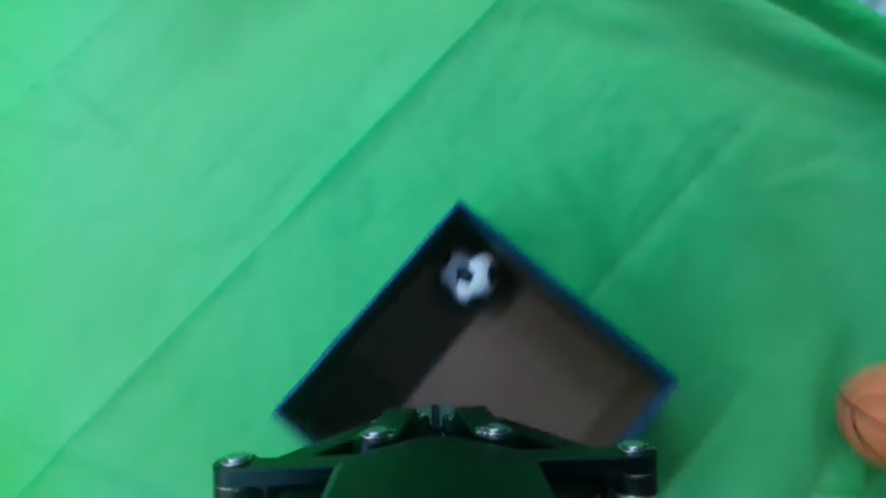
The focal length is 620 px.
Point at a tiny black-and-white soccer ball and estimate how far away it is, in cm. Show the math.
Position in the image: (465, 275)
Edges: (441, 277), (491, 279)
Span in pixels = √((491 − 441)² + (279 − 277)²) = 50 px
Actual span ≈ 2.9 cm
Distance = focal length × actual span ÷ span in pixels = 620 × 2.9 ÷ 50 = 36.0 cm
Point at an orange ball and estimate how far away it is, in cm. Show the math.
Position in the image: (863, 392)
Edges: (861, 371), (861, 455)
Span in pixels = 455 − 371 = 84 px
Actual span ≈ 4.7 cm
Distance = focal length × actual span ÷ span in pixels = 620 × 4.7 ÷ 84 = 34.7 cm
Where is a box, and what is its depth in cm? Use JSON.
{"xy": [518, 353], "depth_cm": 38.6}
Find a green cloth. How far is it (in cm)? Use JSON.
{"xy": [247, 140], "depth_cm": 40.7}
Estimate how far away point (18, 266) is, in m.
0.393
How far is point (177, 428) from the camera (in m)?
0.381
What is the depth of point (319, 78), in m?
0.414
